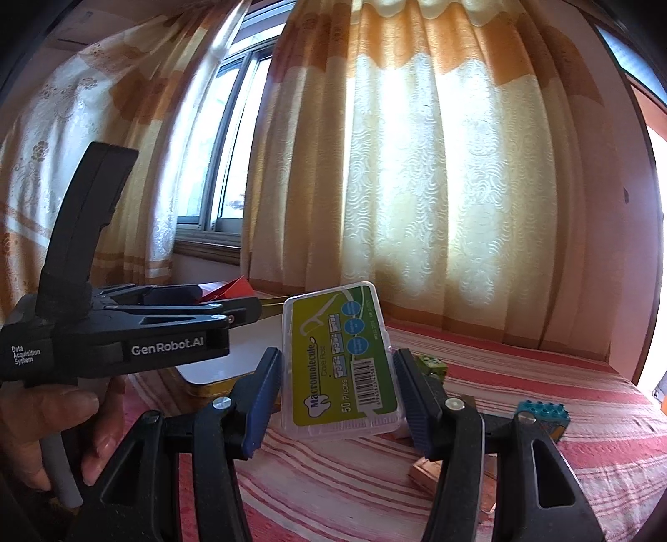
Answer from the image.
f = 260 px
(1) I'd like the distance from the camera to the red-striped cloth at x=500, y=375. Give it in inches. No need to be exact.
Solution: 13
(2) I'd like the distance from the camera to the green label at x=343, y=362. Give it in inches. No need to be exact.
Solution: 4
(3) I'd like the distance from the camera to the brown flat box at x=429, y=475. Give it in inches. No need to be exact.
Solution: 5
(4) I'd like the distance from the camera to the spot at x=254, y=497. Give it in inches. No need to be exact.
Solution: 5
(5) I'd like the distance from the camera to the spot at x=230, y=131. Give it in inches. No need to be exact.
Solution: 35
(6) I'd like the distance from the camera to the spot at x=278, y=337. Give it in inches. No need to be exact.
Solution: 15
